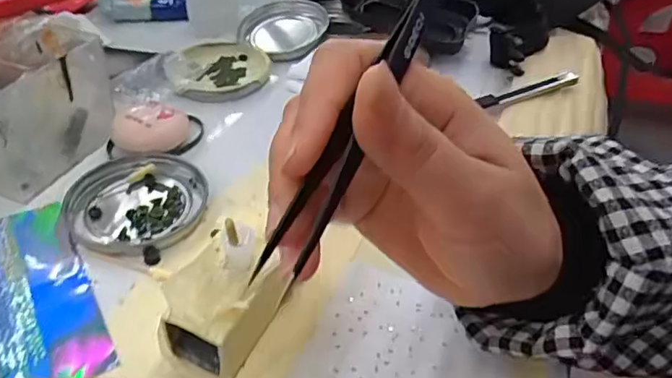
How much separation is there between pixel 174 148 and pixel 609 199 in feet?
0.820

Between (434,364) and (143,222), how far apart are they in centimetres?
17.0

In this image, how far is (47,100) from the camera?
31.4 centimetres

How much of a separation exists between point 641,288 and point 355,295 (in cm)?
12.5

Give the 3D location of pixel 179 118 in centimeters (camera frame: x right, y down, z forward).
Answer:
(-10.2, -4.6, 36.0)

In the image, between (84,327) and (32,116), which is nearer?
(84,327)

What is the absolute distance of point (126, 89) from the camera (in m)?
0.398

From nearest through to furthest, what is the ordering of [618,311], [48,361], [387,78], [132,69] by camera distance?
[387,78]
[618,311]
[48,361]
[132,69]

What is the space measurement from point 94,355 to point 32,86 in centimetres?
15.5

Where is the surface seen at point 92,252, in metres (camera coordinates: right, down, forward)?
(-0.129, 0.034, 0.291)

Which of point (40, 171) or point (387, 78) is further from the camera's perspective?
point (40, 171)

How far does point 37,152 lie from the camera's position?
32.1 cm

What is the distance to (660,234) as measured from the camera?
0.673 ft

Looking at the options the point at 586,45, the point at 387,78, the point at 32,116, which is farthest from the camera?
the point at 586,45

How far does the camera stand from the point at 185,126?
362 mm

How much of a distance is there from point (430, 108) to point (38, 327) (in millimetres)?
203

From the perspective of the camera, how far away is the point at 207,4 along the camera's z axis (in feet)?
1.699

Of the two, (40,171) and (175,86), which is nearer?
(40,171)

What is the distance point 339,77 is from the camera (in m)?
0.169

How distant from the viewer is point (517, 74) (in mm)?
445

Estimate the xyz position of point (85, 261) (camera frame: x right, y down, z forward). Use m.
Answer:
(-0.131, 0.038, 0.287)

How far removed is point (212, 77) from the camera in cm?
44.2

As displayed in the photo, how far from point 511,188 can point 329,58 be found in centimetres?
7.0
